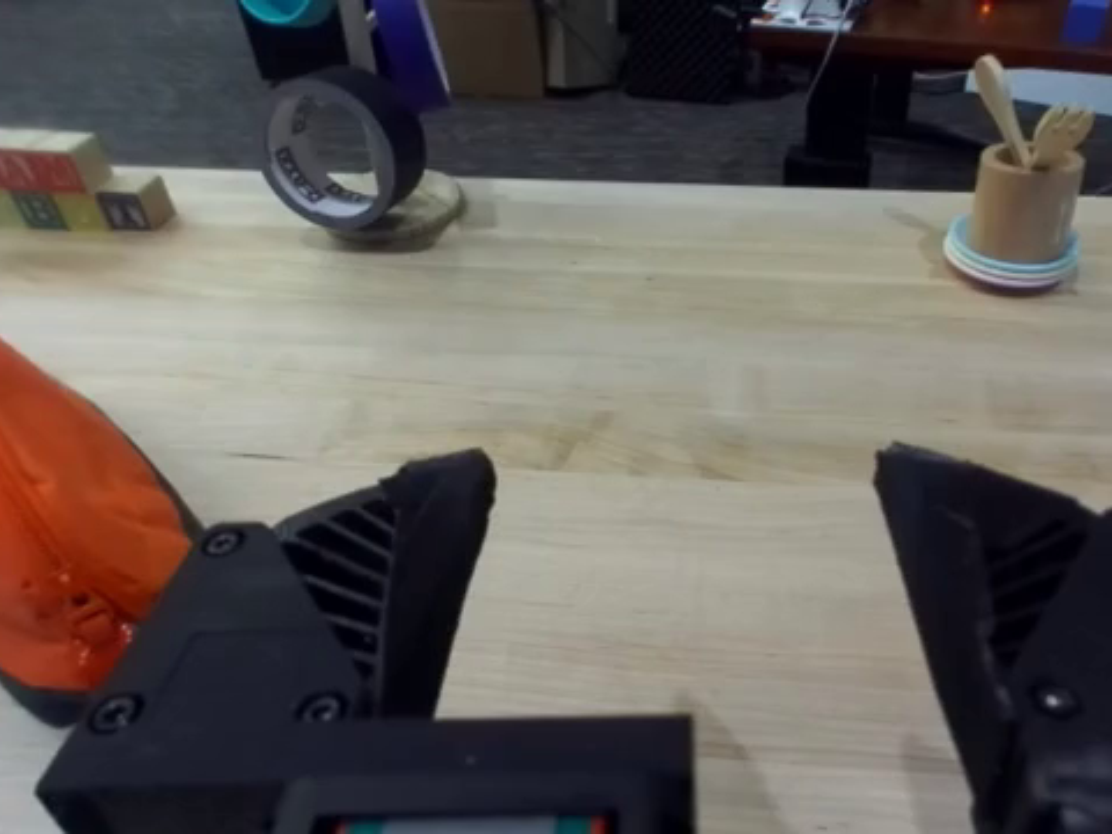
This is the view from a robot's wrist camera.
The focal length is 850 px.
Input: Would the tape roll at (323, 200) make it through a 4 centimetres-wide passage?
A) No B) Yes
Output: A
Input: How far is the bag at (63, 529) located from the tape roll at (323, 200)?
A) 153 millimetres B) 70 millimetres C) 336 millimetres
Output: C
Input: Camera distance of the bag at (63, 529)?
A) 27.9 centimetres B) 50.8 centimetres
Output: A
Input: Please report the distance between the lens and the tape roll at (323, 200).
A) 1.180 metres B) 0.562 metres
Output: B
